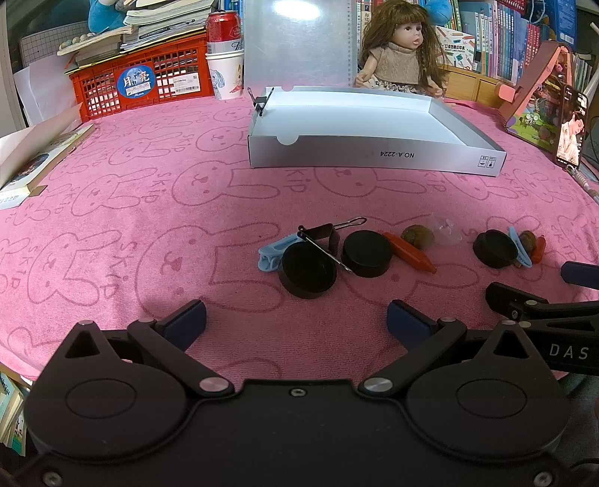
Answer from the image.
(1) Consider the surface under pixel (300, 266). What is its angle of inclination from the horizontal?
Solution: about 28°
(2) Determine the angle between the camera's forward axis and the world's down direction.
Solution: about 45°
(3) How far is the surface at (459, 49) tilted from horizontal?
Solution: about 87°
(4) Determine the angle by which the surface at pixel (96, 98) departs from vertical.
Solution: about 4°
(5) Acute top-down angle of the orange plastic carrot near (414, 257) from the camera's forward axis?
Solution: about 43°
